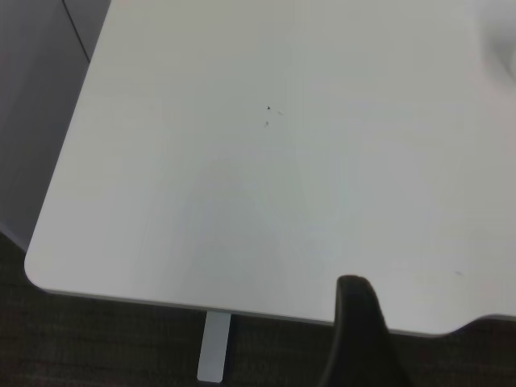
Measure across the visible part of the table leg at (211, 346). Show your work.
Real size ≈ 6.7 cm
Endpoints: (201, 345), (225, 348)
Size in pixels = √((225 - 201)² + (348 - 345)²) = 24 px
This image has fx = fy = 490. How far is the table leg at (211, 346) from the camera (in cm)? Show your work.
Depth = focal length · real size / size in pixels = 490 · 6.7 / 24 = 136.8 cm
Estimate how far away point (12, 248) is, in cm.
152.9
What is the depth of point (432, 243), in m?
0.500
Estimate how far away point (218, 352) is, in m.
1.351
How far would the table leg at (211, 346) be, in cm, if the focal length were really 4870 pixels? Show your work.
Depth = focal length · real size / size in pixels = 4870 · 6.7 / 24 = 1359.5 cm
